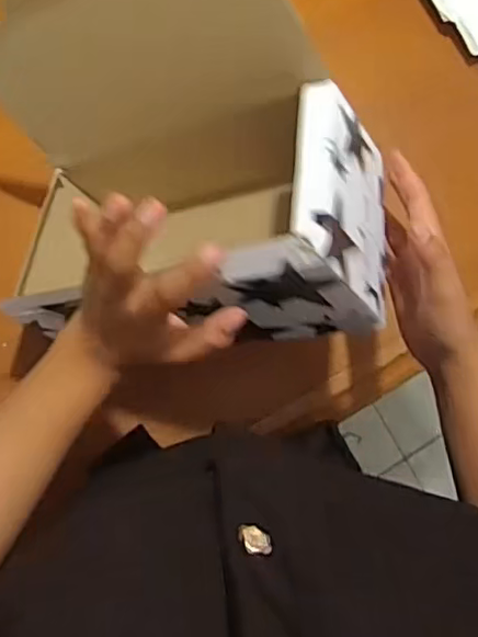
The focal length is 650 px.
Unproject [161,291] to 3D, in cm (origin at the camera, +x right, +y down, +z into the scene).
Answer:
(-4.2, -1.8, 35.2)

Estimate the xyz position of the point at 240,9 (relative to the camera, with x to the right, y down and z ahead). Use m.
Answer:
(0.002, -0.211, 0.405)

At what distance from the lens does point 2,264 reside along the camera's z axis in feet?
2.102

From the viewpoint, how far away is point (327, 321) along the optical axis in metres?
0.460

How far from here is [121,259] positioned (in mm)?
349

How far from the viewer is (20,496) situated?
405 millimetres

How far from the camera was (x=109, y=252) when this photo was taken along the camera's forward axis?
0.350 m

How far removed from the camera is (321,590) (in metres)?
0.287

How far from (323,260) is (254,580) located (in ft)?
0.581

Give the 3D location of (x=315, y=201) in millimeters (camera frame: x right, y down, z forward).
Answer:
(48, -78, 408)

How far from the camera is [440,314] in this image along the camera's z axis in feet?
1.437

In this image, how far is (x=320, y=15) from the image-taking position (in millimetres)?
742

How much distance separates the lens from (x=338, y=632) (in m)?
0.271
